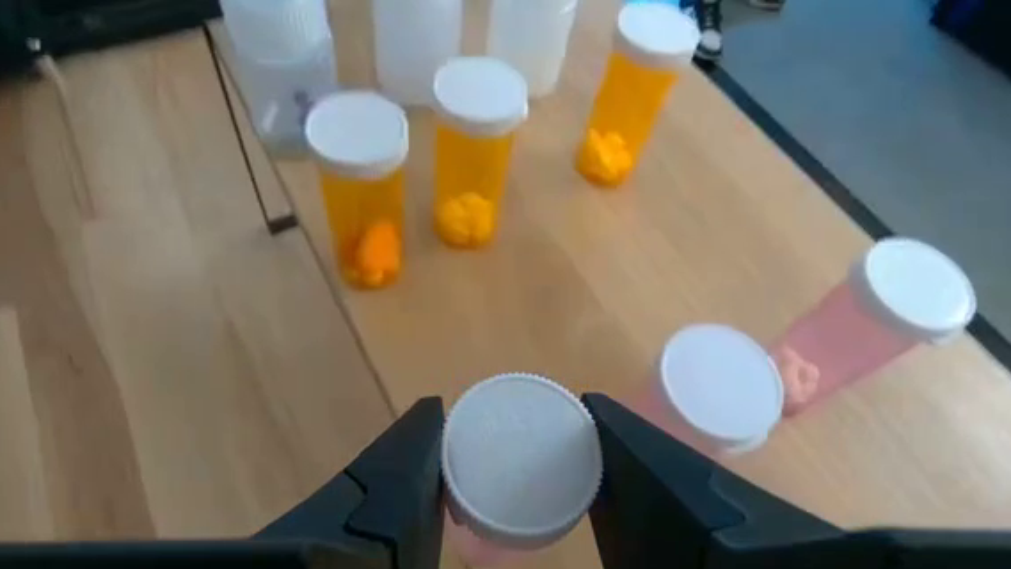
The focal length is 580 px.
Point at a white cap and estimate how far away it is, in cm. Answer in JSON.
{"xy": [519, 432], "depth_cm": 9.2}
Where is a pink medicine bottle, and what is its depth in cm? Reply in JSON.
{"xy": [899, 304], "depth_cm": 12.9}
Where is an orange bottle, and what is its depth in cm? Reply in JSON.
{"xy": [658, 34], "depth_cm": 17.4}
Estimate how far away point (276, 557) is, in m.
0.035
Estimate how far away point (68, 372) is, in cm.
32.3
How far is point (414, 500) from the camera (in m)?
0.069
